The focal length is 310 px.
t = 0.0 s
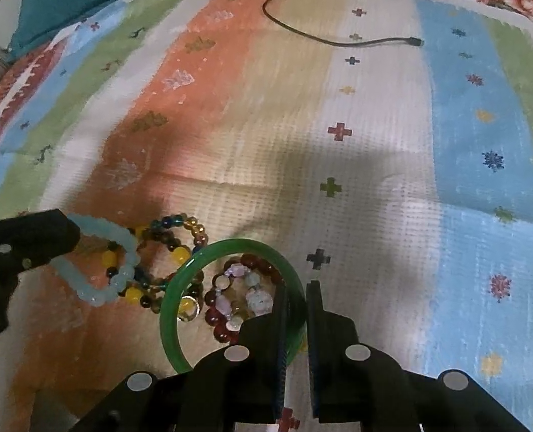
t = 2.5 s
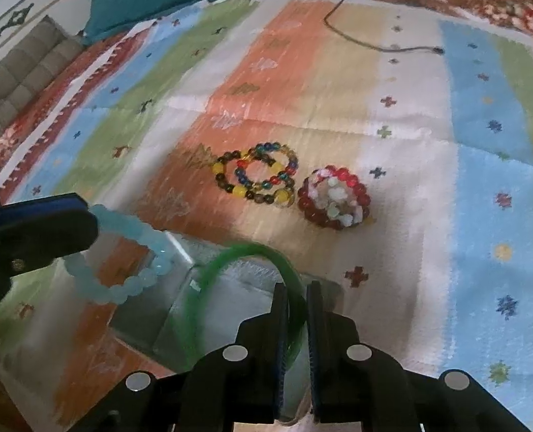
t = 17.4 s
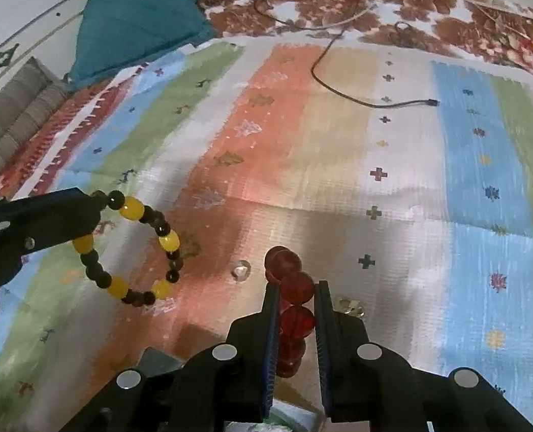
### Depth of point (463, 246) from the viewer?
approximately 26.8 cm

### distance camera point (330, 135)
approximately 39.9 cm

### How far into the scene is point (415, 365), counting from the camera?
approximately 21.7 cm

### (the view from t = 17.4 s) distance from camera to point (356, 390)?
approximately 6.6 cm

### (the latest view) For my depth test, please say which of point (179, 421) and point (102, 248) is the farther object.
point (102, 248)

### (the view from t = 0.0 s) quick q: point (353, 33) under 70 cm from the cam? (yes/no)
yes

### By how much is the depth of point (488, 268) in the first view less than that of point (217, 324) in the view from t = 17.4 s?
9.3 cm

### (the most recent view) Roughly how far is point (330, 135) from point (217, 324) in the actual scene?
approximately 27.4 cm

